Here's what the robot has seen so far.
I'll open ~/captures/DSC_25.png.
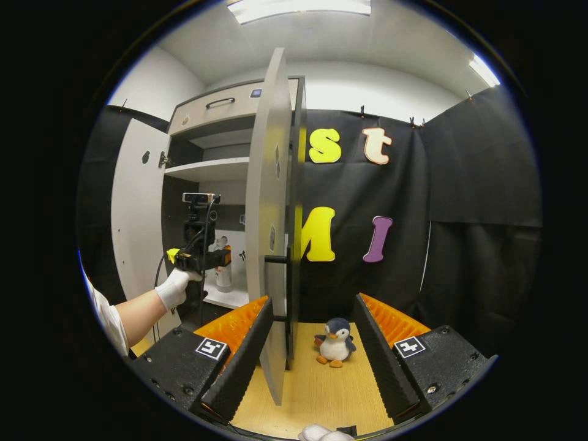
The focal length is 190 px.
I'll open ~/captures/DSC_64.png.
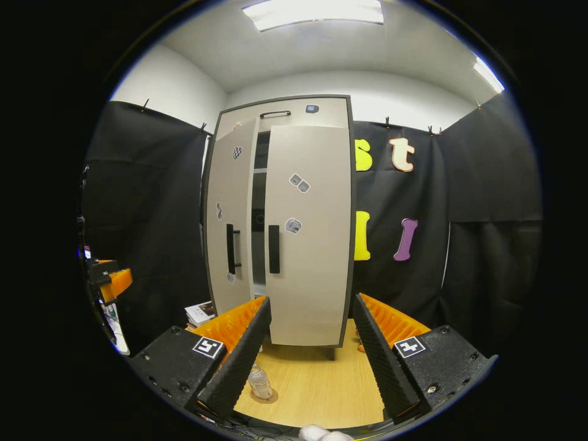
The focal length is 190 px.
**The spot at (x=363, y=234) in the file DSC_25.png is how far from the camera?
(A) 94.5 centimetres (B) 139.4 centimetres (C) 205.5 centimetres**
(A) 94.5 centimetres

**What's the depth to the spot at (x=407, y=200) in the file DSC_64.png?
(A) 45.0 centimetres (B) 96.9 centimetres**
(B) 96.9 centimetres

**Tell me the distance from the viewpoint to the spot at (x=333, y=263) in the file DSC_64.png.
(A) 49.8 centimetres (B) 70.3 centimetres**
(A) 49.8 centimetres

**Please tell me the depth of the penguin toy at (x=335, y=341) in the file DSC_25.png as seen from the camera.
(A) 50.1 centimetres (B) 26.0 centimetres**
(A) 50.1 centimetres

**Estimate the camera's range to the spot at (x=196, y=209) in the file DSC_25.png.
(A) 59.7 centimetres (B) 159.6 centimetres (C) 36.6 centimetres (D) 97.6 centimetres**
(C) 36.6 centimetres

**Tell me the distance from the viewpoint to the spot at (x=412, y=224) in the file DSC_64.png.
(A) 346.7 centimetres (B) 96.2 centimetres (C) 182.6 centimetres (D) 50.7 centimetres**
(B) 96.2 centimetres

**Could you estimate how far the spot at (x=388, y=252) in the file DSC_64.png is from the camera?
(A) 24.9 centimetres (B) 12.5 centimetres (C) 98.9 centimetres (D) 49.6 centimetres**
(C) 98.9 centimetres

